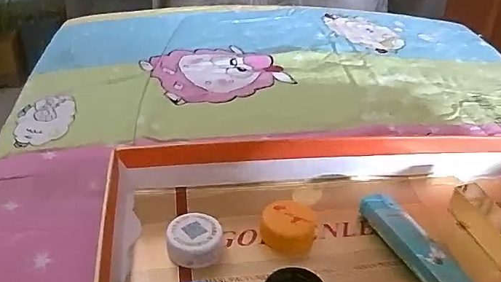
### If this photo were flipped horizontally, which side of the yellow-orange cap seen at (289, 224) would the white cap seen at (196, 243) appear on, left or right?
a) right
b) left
a

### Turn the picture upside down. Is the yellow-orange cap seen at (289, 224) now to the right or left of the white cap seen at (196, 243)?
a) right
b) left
b

